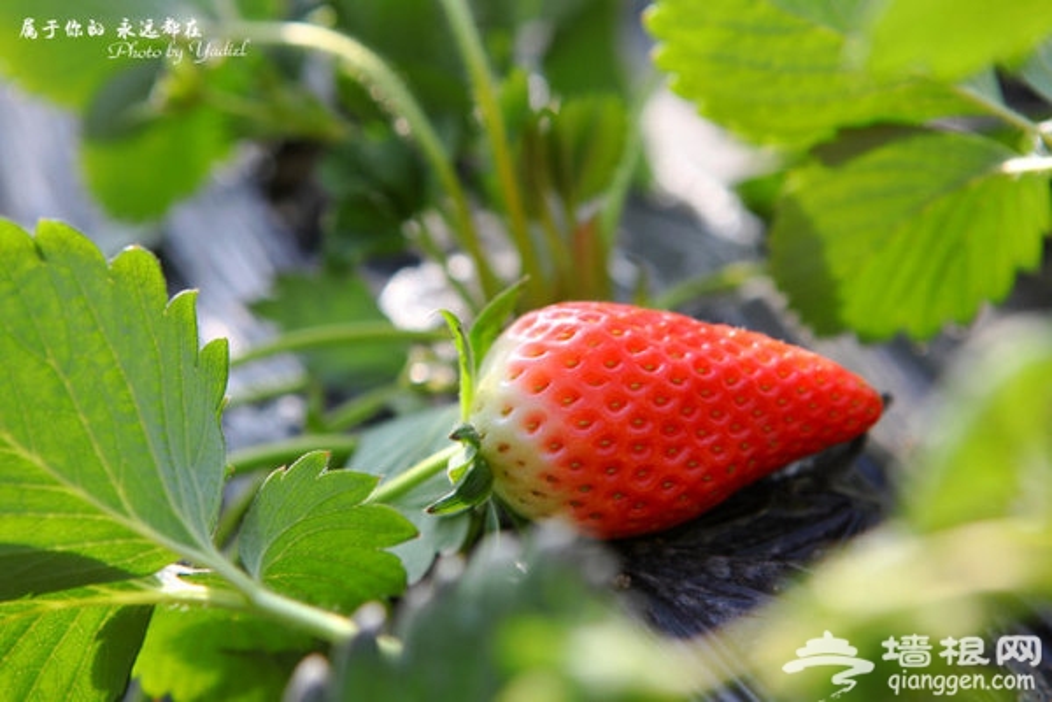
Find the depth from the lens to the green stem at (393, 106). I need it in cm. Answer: 27.9 cm.
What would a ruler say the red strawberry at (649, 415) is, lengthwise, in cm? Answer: 4.8 cm.
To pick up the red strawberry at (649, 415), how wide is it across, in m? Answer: 0.026 m.
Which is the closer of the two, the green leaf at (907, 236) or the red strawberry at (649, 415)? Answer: The red strawberry.
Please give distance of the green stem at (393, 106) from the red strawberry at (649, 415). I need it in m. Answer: 0.093 m.
